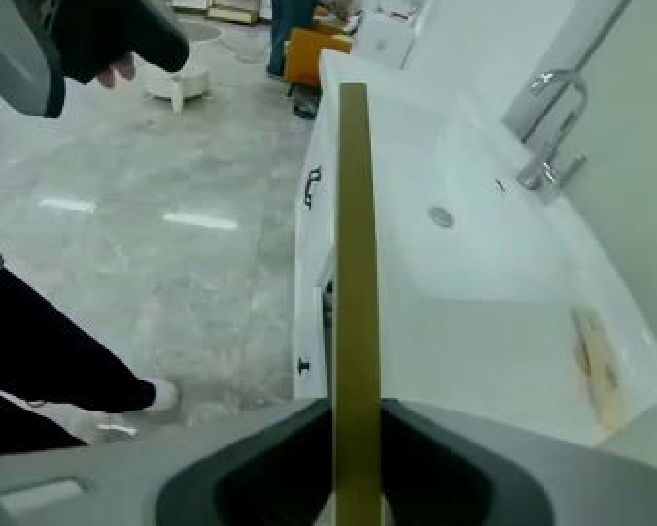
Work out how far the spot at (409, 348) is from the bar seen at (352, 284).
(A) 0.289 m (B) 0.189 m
B
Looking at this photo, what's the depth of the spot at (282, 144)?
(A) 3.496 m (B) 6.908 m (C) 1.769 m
C
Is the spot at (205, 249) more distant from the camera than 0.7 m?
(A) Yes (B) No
A
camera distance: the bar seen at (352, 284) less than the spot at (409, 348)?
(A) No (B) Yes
B
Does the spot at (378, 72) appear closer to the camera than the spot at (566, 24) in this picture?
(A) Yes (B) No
B
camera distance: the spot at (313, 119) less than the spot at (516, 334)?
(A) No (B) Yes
A
